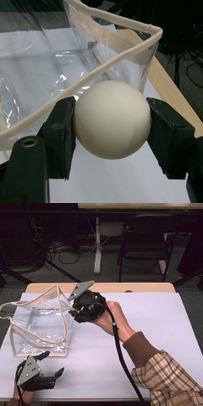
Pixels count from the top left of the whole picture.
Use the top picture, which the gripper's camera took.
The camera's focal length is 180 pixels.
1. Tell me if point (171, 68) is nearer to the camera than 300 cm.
Yes
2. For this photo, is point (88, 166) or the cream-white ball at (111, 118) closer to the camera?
The cream-white ball at (111, 118)
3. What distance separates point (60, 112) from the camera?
8.4 cm
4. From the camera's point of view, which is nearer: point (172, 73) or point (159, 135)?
Point (159, 135)
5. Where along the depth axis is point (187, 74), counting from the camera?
155.9 cm
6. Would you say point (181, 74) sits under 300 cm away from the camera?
Yes
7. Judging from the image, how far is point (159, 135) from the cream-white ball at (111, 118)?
2.3 cm
